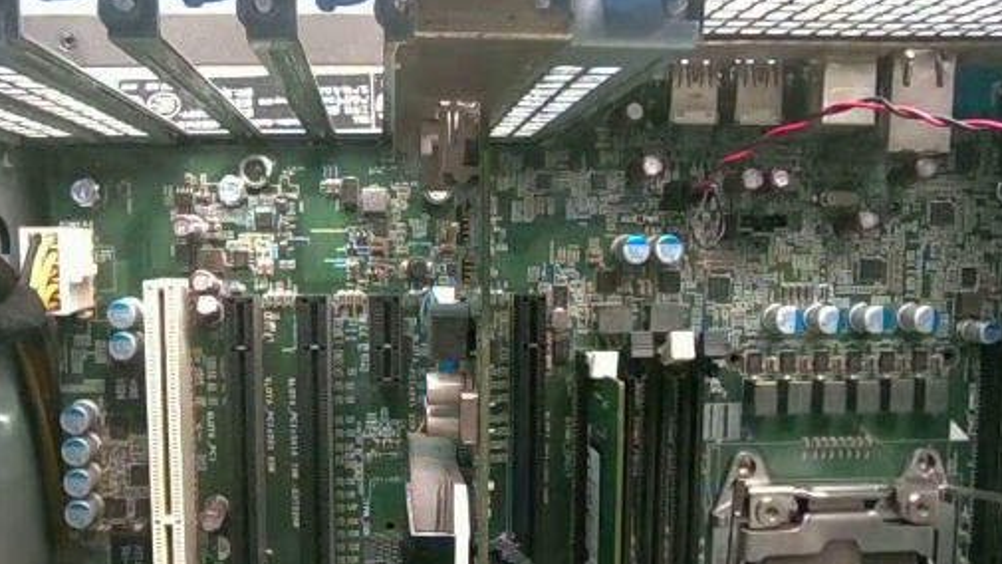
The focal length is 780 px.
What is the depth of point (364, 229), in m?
0.225
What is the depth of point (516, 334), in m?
0.224
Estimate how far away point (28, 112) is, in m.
0.169
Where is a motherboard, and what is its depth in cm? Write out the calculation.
Position in the image: (699, 370)
Endpoints: (63, 342), (976, 418)
Span in the image = sqrt((976 - 63)^2 + (418 - 342)^2) = 916 px
Physical span: about 27.4 cm
Distance = focal length * physical span / span in the image = 780 * 27.4 / 916 = 23.3 cm
